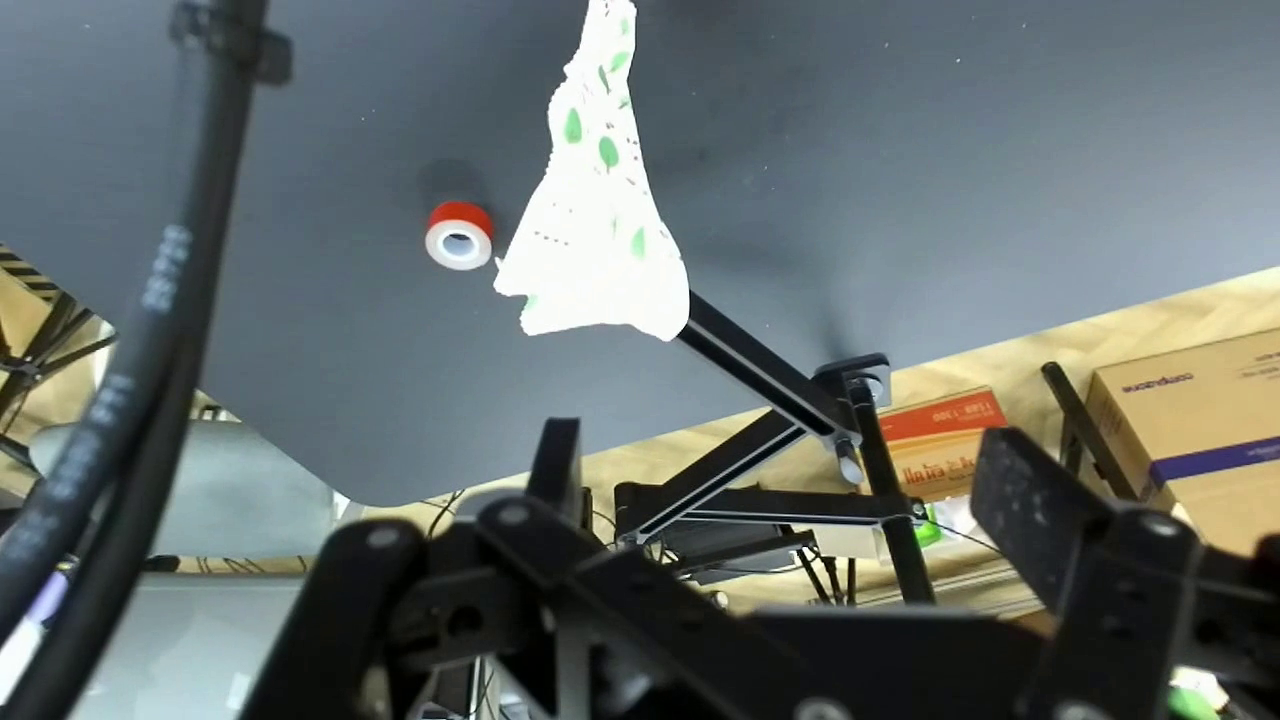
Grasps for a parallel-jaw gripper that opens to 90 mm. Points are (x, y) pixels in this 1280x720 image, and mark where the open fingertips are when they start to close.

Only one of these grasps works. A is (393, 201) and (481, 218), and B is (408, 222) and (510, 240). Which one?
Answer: B

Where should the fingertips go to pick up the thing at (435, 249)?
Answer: [[415, 222], [504, 238]]

